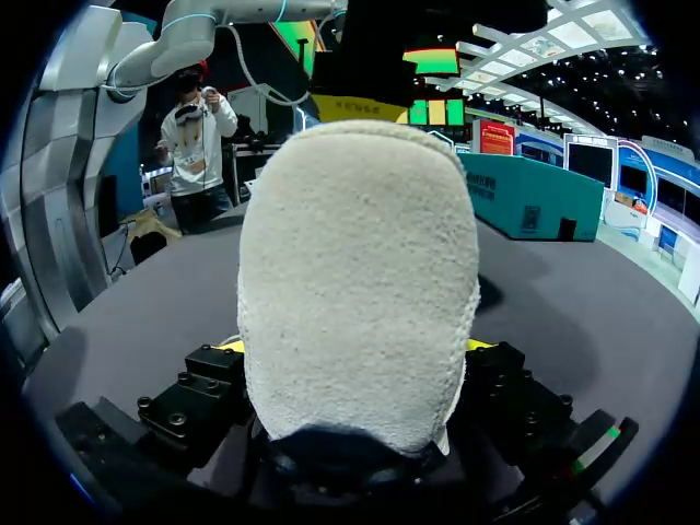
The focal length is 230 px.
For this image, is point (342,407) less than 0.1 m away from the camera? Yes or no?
Yes
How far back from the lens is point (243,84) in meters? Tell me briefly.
Roughly 3.903 m from the viewpoint.
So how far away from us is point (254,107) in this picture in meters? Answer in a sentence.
It's 4.022 m away.
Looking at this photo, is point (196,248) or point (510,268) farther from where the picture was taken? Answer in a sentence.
It would be point (196,248).
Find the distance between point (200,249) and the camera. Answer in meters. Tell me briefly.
Estimated at 0.309 m.
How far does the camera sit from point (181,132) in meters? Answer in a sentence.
It's about 0.878 m away.
